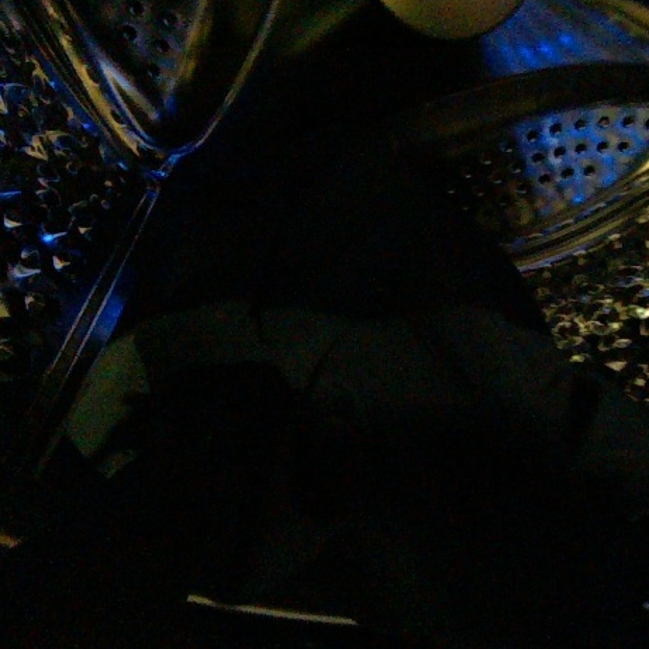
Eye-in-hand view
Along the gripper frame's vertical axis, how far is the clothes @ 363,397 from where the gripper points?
You'd move 6.9 cm down.
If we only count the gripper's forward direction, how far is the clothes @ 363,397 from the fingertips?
The clothes @ 363,397: 9.5 cm.
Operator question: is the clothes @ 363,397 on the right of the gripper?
no
